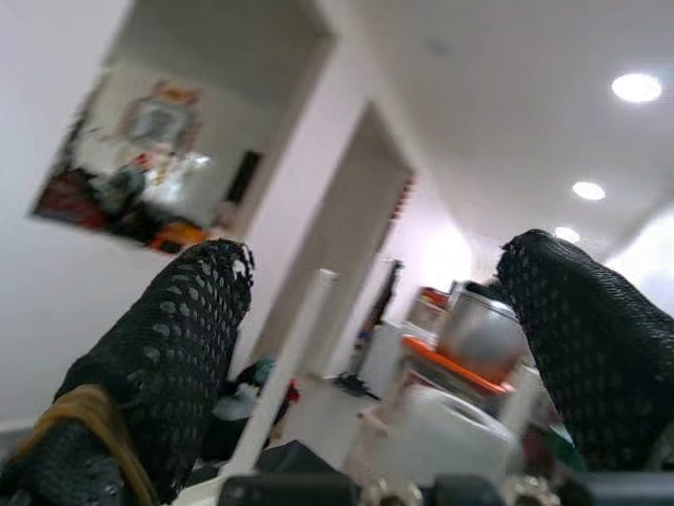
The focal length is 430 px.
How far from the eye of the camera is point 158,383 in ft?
0.233

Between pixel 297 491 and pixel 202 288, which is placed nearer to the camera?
pixel 297 491

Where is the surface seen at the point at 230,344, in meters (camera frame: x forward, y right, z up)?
(0.084, -0.021, -0.019)

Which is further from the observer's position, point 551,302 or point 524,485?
point 551,302

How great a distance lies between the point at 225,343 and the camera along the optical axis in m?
0.080

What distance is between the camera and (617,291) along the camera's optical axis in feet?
0.229

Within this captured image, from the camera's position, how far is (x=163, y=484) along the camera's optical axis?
0.236 feet

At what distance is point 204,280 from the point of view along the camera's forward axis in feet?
0.256

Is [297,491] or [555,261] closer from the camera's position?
[297,491]

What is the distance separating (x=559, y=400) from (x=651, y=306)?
0.074 feet

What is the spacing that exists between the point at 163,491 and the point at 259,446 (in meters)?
0.859

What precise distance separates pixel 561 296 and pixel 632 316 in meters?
0.013

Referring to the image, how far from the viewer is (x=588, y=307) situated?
71 millimetres

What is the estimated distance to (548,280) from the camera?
0.266 feet

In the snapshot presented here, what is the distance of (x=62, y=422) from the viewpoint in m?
0.062

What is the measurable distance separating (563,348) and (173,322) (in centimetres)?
6.8

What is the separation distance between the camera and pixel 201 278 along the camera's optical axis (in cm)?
7.8

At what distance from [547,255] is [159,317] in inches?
2.86

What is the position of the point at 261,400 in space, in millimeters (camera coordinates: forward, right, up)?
(841, -149, -300)

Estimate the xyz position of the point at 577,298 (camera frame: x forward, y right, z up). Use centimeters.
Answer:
(7.4, 4.2, -0.9)
